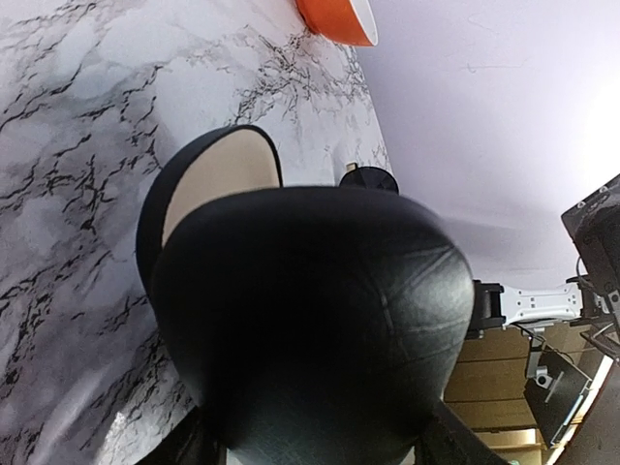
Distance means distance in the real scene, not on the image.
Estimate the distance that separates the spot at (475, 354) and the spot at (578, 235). 350.0 cm
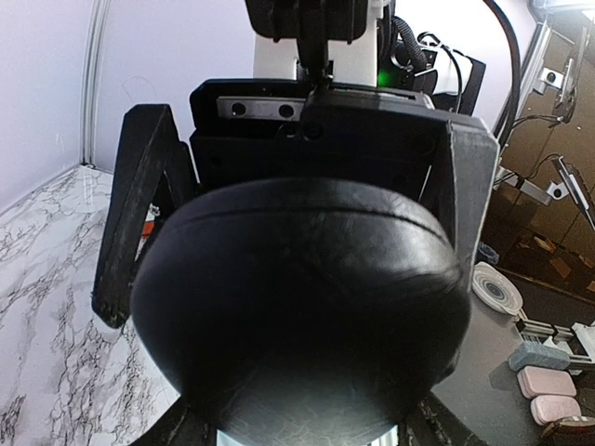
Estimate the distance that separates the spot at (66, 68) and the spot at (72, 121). 14.6 cm
